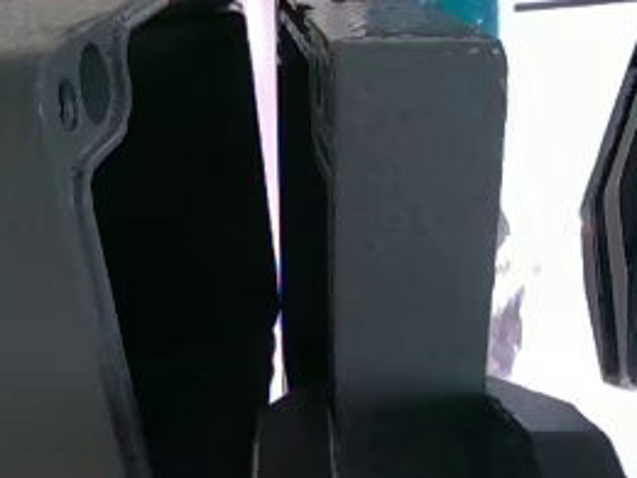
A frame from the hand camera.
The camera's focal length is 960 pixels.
Query: what depth is the lid near (405, 231) at
I need it in centimeters. Tell me briefly.
Result: It's about 8.7 centimetres away.
Query: what depth is the spot at pixel (64, 388) at
I need it in centimeters. Tell me briefly.
Result: It's about 9.1 centimetres away.
Query: what depth is the spot at pixel (429, 395) at
I need it in centimeters. Tell me briefly.
Result: It's about 9.2 centimetres away.
